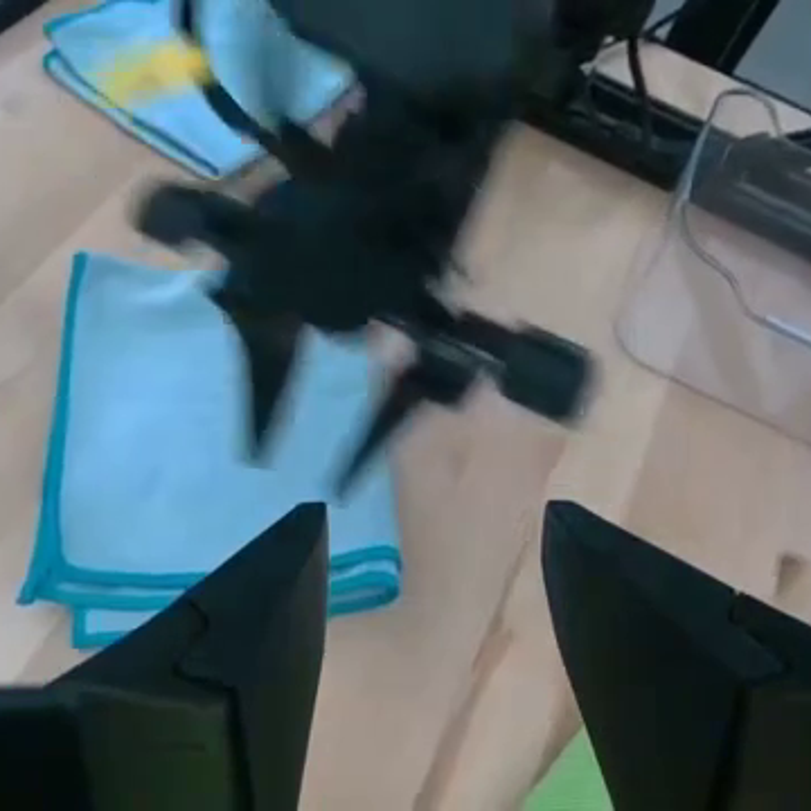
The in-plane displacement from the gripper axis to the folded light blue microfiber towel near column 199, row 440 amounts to 0.11 m left and 0.10 m down.
